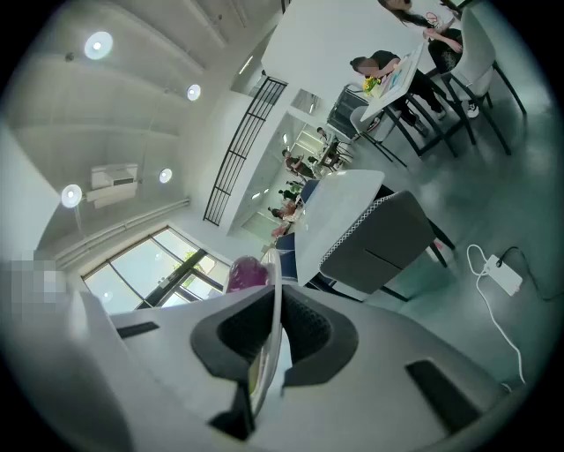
Who's farther from the camera here, the spot at pixel (219, 161) or the spot at pixel (170, 279)?
=> The spot at pixel (219, 161).
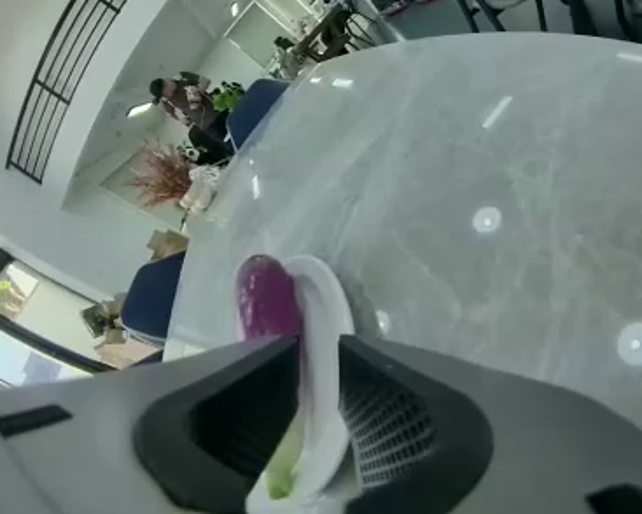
Who's farther from the camera here, the spot at pixel (525, 329) or the spot at pixel (161, 275)?
=> The spot at pixel (161, 275).
